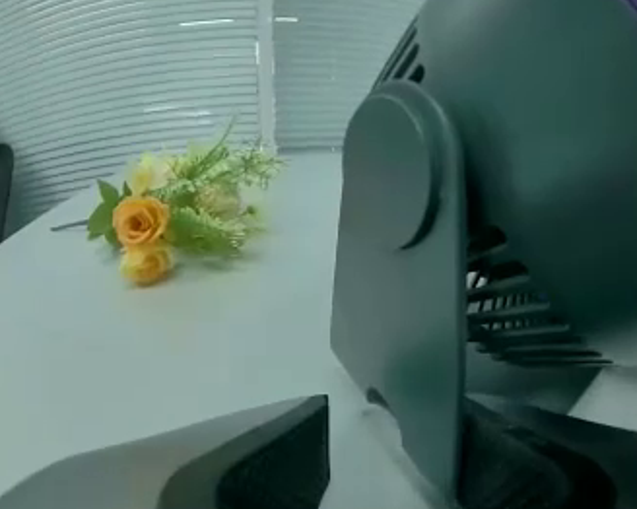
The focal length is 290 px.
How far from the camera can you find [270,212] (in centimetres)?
35.8

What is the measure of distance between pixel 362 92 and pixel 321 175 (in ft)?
1.161

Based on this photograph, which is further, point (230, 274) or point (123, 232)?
point (230, 274)

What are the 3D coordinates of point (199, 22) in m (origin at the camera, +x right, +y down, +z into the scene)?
(-0.297, -0.522, 0.575)

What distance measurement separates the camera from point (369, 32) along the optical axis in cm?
63.0

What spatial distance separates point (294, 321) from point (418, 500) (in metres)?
0.120

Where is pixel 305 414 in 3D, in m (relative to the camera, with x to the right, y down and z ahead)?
(-0.004, 0.038, 0.066)

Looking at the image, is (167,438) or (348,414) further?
(348,414)

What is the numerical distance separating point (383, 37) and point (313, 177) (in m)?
0.468

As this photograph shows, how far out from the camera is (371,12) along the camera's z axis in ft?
1.989

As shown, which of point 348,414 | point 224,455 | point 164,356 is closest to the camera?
point 224,455

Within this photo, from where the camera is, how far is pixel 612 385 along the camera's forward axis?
99 millimetres

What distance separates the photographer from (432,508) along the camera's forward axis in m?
0.079

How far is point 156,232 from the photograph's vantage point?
0.679ft

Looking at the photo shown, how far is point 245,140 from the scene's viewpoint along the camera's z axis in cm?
71.4

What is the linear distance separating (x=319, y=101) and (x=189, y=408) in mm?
734

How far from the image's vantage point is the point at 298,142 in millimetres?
745

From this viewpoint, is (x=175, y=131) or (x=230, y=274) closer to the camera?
(x=230, y=274)

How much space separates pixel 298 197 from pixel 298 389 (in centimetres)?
30.4

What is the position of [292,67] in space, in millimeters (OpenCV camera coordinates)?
(-79, -451, 656)

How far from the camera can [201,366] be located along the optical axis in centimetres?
15.4

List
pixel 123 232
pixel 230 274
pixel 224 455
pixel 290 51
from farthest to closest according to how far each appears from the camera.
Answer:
1. pixel 290 51
2. pixel 230 274
3. pixel 123 232
4. pixel 224 455

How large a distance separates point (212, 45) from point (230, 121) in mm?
182
